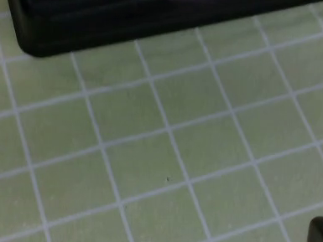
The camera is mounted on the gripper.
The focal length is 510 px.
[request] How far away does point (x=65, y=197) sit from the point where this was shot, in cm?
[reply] Approximately 33.6 cm.
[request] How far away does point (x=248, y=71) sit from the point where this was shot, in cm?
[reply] Approximately 39.5 cm.
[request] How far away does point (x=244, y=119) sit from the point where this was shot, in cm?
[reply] Approximately 37.6 cm.
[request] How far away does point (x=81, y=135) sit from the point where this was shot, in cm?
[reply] Approximately 35.7 cm.
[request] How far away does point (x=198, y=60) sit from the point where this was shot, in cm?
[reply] Approximately 39.5 cm.
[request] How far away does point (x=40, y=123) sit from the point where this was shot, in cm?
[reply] Approximately 35.8 cm.
